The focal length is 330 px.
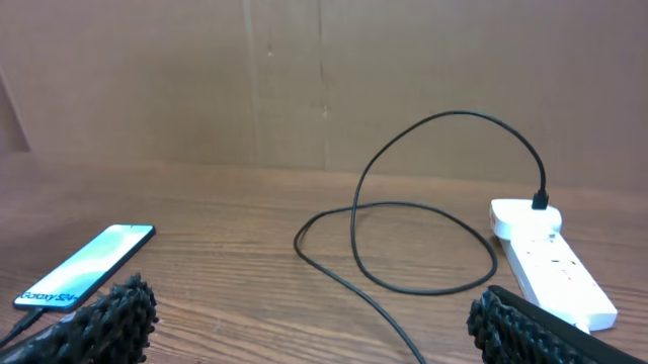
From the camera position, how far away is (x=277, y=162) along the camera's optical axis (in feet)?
2.271

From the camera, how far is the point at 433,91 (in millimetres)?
561

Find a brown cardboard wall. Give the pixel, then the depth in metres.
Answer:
(324,82), 0.604 metres

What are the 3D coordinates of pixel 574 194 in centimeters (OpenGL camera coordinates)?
(40.9, -2.3, -52.5)

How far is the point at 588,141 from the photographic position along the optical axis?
0.527 meters

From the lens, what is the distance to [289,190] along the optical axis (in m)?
0.590

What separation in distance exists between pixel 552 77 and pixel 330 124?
1.208ft

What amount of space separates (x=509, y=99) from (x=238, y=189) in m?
0.490

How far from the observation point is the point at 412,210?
50.6 cm

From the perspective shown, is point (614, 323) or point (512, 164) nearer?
point (614, 323)

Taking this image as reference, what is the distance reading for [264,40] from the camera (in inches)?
23.76

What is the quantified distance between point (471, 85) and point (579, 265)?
319 mm

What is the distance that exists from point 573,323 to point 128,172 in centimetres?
78.1

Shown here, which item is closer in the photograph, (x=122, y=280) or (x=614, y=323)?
(x=614, y=323)

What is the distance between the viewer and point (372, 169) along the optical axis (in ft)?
2.107

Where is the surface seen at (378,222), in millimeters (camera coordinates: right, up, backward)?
(83, -62, -477)

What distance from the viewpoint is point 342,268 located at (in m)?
0.390

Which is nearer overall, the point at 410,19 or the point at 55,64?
the point at 410,19
